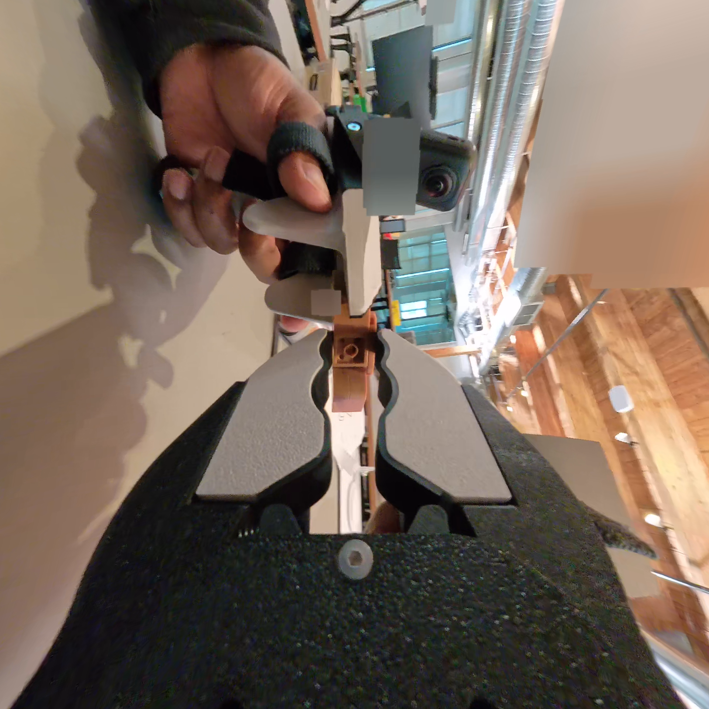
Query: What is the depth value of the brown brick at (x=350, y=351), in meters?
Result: It's roughly 0.133 m from the lens.
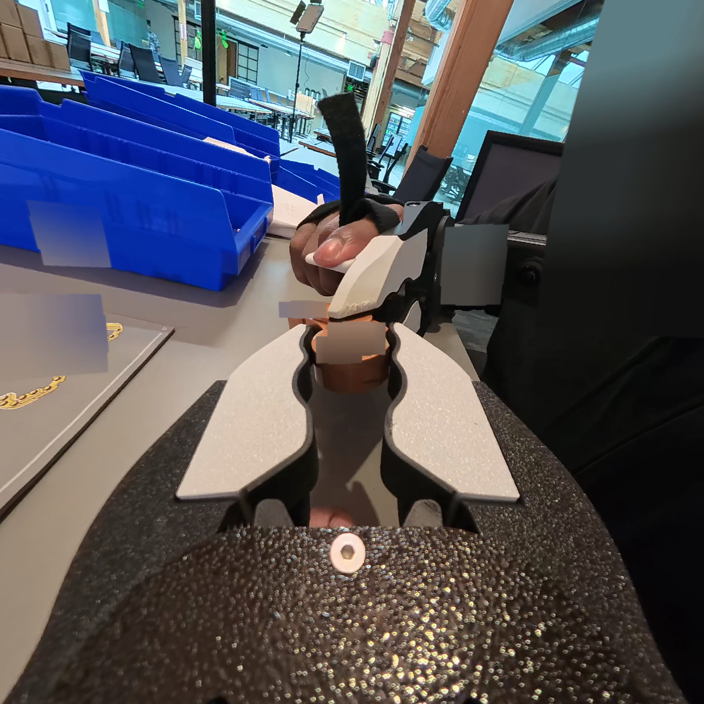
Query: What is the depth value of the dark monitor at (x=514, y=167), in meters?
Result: It's roughly 0.766 m from the lens.
